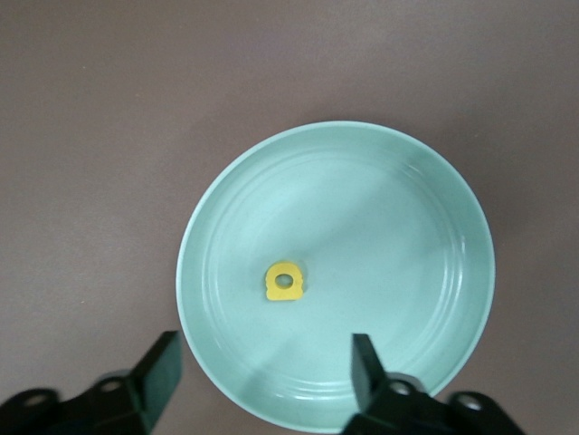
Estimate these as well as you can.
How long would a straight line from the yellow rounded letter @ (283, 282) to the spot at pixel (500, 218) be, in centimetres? 15.7
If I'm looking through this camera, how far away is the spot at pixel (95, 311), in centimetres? 23.3
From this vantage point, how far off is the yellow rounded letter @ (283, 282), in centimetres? 23.2
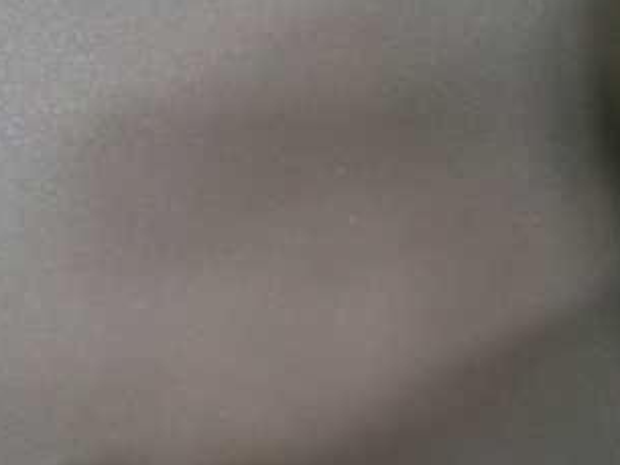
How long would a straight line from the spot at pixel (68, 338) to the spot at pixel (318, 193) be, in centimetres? 5.3
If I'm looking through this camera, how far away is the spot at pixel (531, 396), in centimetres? 14.8
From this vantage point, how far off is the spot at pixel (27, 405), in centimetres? 14.2
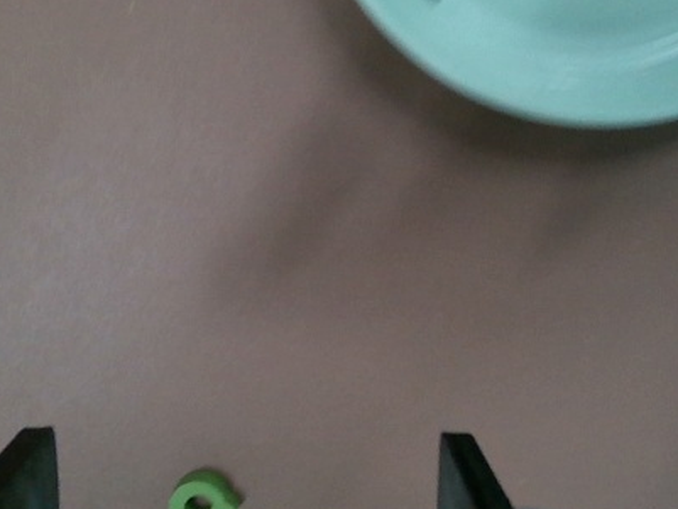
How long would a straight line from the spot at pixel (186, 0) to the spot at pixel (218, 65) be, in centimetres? 2.5
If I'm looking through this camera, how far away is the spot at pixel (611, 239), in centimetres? 24.7
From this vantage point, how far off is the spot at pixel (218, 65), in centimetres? 22.9
